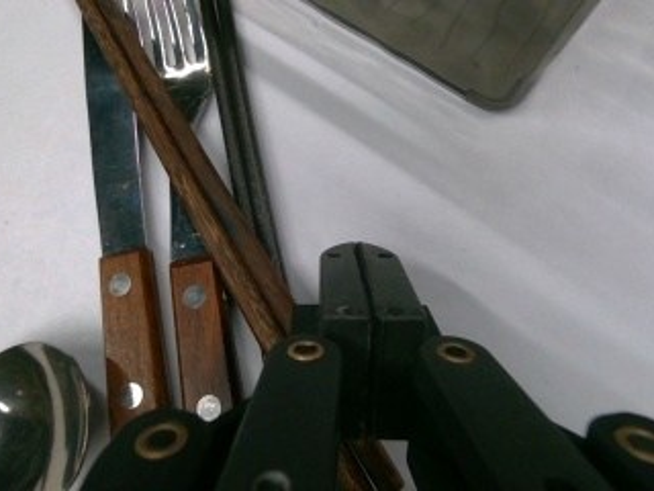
Question: From where this photo was taken, how far away is pixel x=403, y=33 in cm? Round it.
Answer: 13

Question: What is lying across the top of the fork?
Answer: A pair of brown wooden chopsticks lies across the fork.

Question: the depth at the fork at x=189, y=62 in cm? Round it.
Answer: 14

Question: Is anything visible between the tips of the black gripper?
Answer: No, the gripper's tips are closed together with nothing visible between them.

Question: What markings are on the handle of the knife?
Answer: Round silver rivets

Question: How far is pixel x=591, y=117 located from the wood-handled knife at x=117, y=205 in cm? Round it.
Answer: 14

Question: How far into the scene is pixel x=27, y=234, counting from the camera in cm? Round it.
Answer: 12

